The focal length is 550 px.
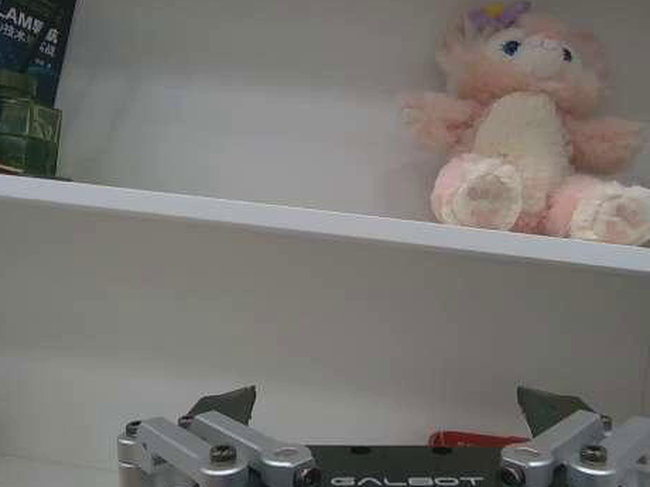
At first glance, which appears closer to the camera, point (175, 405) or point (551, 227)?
point (551, 227)

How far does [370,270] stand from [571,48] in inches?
12.91

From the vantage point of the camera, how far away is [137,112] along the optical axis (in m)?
0.721

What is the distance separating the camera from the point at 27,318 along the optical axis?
2.404 ft

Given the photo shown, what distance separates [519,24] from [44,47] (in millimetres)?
558

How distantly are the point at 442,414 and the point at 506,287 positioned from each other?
0.174 m

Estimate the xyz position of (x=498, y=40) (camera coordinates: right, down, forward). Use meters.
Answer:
(0.182, -0.213, 0.575)

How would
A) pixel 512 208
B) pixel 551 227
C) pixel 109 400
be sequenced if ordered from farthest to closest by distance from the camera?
pixel 109 400 → pixel 551 227 → pixel 512 208

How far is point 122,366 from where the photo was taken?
71.5cm

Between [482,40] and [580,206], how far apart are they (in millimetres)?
227

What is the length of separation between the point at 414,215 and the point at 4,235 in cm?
52.8

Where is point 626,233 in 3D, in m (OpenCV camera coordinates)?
(0.255, -0.009, 0.450)

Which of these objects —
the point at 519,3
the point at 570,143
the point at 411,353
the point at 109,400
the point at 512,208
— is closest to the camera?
the point at 512,208

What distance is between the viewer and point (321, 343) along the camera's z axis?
26.84 inches

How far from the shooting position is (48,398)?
0.726 metres

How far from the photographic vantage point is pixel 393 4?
2.230 feet

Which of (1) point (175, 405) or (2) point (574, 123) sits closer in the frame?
(2) point (574, 123)

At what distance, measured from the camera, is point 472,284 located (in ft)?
2.165

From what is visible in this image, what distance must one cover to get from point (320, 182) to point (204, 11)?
260 millimetres

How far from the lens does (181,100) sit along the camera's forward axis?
0.713 metres

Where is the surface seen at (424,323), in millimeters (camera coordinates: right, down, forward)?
(122, 99, 666)

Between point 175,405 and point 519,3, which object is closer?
point 519,3

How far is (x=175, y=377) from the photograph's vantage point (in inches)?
27.76
